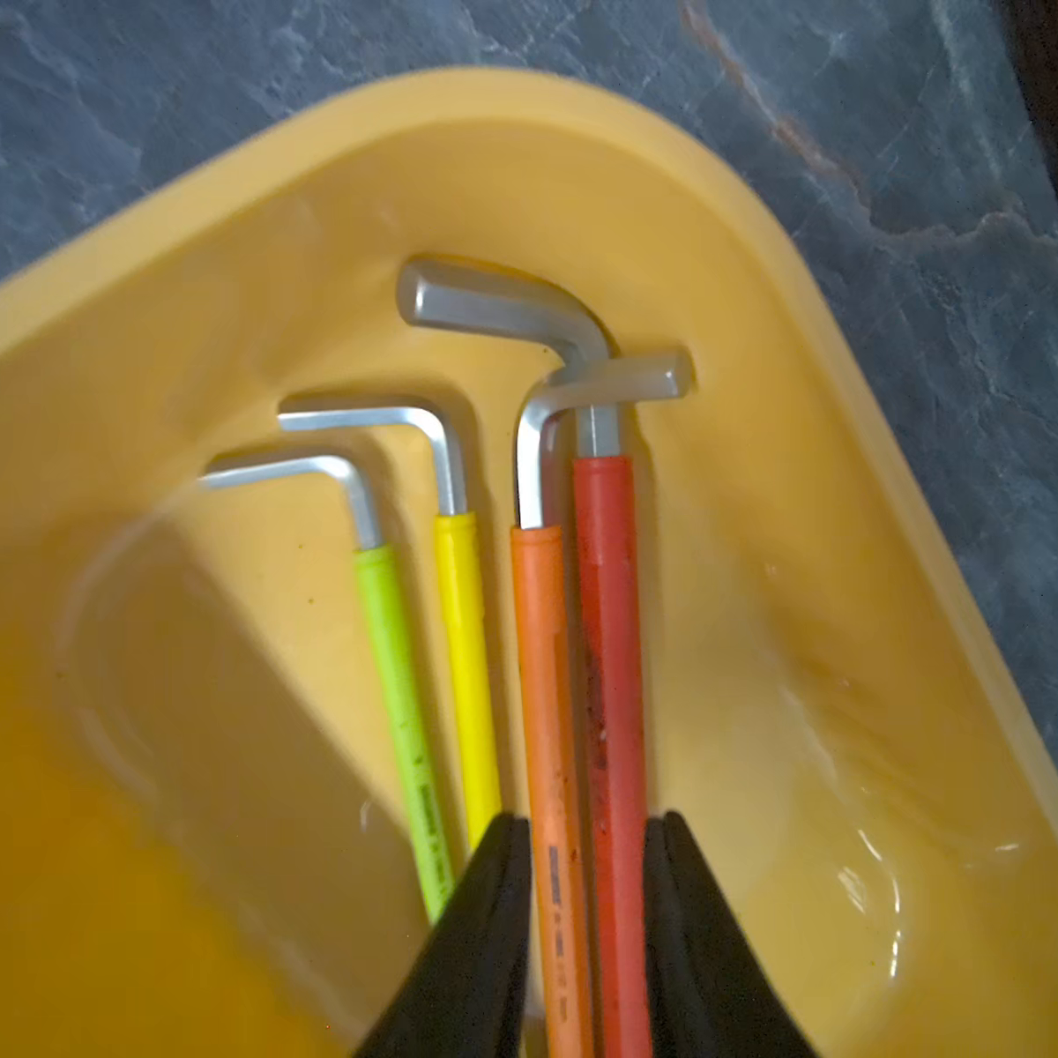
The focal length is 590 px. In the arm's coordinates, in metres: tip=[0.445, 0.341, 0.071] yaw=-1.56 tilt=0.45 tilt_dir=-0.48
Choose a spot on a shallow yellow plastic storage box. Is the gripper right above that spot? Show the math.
Shallow yellow plastic storage box: pixel (69, 839)
Spot straight below the gripper: (542, 744)
Offset right in the picture ≈ -0.090 m
Offset up in the picture ≈ -0.007 m
Picture right, in the arm's axes = (cos(yaw), sin(yaw)) = (cos(-1.56), sin(-1.56)) = (0.011, -1.000)
Picture up, in the arm's axes = (-sin(yaw), cos(yaw)) = (1.000, 0.011)
Move = offset right × picture right + offset up × picture up = -0.090 × (0.011, -1.000) + (-0.007) × (1.000, 0.011) = (-0.008, 0.090) m
New position = tip + move = (0.445, 0.341) + (-0.008, 0.090) = (0.437, 0.431) m
Distance to move = √((-0.008)² + 0.090²) = 0.090 m
Lined up (within 0.02 m)? 0.090 ≥ 0.02, so no
